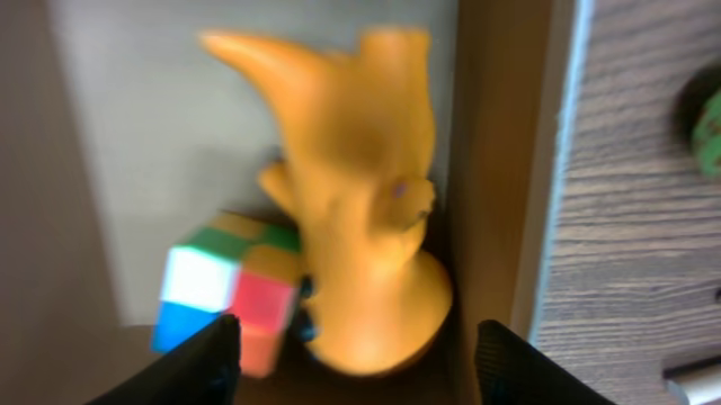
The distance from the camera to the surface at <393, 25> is 16.8 centimeters.
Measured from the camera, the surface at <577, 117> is 17.6 centimeters away.
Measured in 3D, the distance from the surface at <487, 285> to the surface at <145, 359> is 18.4 centimeters.
